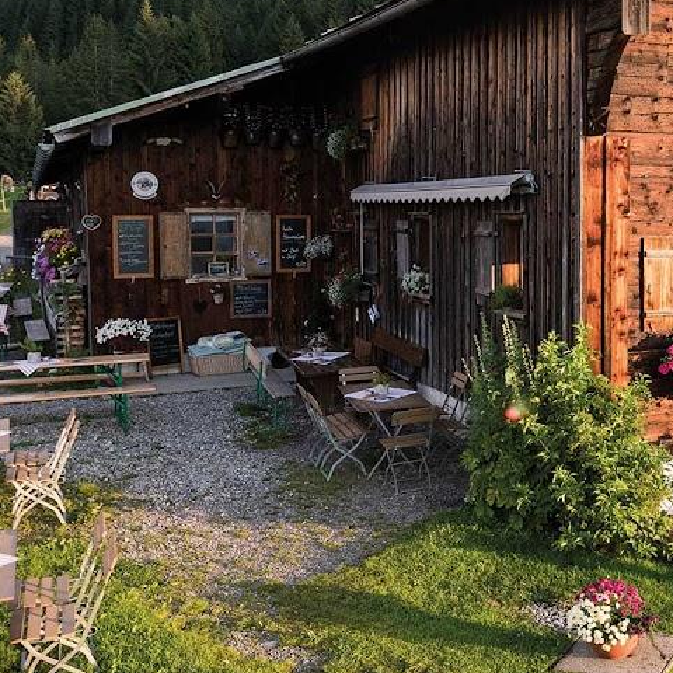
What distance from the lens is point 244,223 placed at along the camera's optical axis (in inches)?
658

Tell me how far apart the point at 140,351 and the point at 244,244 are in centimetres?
283

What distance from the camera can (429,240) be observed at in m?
12.9

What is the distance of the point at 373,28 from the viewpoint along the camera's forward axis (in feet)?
41.4

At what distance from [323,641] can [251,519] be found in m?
2.73

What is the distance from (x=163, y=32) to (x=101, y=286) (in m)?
56.0

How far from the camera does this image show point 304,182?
1708cm

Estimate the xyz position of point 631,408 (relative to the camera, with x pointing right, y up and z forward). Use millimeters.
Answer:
(2891, -675, 9004)

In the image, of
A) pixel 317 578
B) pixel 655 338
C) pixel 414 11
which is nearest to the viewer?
pixel 317 578

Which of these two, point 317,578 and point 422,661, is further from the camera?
point 317,578

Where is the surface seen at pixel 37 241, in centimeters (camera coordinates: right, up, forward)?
(-901, 288, 2584)

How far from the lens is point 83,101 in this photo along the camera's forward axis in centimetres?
6929

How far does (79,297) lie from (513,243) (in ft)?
28.8

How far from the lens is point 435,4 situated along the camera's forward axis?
12.1 m

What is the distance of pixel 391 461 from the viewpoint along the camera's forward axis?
36.4 ft

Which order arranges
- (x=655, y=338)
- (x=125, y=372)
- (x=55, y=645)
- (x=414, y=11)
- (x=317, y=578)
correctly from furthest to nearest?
(x=125, y=372) → (x=414, y=11) → (x=655, y=338) → (x=317, y=578) → (x=55, y=645)

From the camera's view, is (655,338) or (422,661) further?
(655,338)

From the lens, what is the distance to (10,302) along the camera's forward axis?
2270 centimetres

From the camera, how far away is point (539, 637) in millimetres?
7256

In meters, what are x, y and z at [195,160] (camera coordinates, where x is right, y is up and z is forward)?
(-2.67, 3.34, 16.24)

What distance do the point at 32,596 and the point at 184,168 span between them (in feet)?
36.1

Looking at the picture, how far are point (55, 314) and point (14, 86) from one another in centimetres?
5084

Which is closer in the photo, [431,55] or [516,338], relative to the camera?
[516,338]
